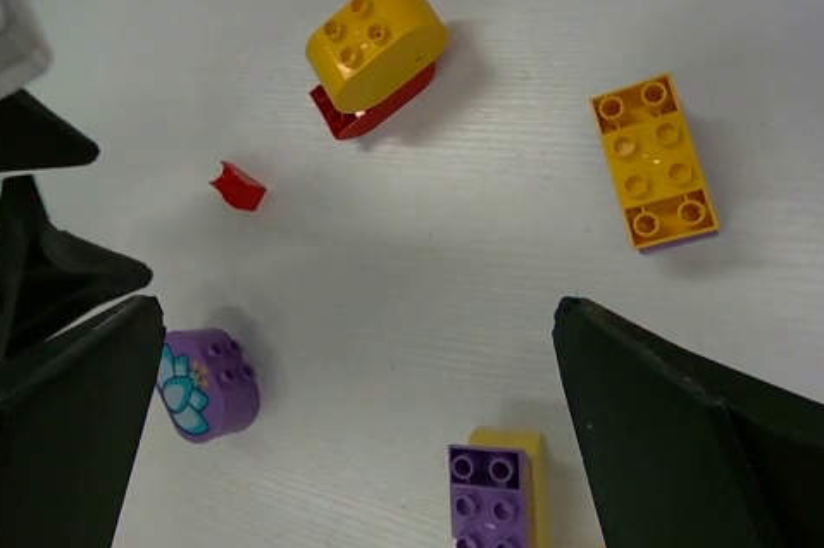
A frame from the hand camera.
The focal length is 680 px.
Does the yellow rounded brick at pixel (x=385, y=37) span less than 0.08 m in width? Write 1 for yes and 0 for no.
Answer:
1
If the purple brick at pixel (x=488, y=478) marks the destination, how far should the yellow rounded brick at pixel (x=385, y=37) travel left/right, up/down and forward/back as the camera sees it?
Answer:
right: 0.042 m, down: 0.185 m, back: 0.016 m
